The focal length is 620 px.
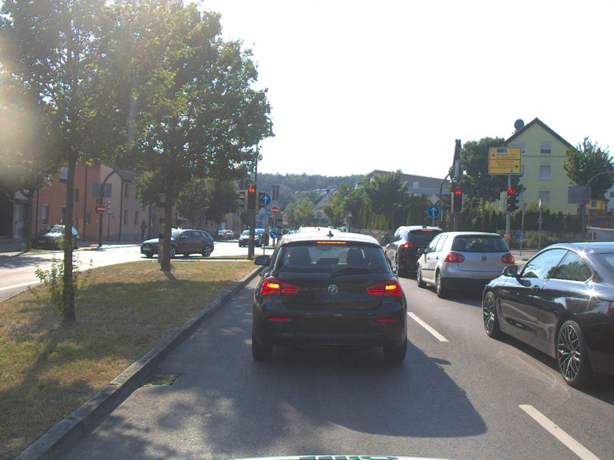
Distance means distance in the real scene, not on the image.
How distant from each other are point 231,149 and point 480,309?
28.8 feet

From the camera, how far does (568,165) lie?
200 ft

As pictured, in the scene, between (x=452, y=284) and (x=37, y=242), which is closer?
(x=452, y=284)

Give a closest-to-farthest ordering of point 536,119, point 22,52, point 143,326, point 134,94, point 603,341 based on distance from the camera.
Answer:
1. point 603,341
2. point 22,52
3. point 134,94
4. point 143,326
5. point 536,119

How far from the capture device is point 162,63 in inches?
322

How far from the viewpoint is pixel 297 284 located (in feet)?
21.7

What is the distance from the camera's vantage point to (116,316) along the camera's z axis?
30.6ft

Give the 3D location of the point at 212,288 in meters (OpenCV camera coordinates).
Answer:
(-2.18, 1.27, 14.25)

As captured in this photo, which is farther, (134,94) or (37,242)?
(37,242)

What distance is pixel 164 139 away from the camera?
16472 millimetres

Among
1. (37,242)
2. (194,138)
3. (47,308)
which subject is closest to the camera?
(47,308)

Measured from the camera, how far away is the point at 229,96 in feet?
60.8

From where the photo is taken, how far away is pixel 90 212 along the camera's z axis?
5573cm

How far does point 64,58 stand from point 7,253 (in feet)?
88.9

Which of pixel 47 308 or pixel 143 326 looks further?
pixel 47 308

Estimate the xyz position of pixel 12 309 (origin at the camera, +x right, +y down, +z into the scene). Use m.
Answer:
(-4.84, 1.25, 10.25)

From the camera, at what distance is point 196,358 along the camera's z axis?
23.5 feet

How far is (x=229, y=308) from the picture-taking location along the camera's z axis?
11.7 meters

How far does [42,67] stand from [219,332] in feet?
13.3

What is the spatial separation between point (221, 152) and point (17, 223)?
3092 cm

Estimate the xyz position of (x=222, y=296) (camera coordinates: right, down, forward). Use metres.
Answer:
(-1.72, 1.28, 12.66)

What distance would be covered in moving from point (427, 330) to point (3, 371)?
19.0 feet

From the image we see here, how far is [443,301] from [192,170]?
7.83 m
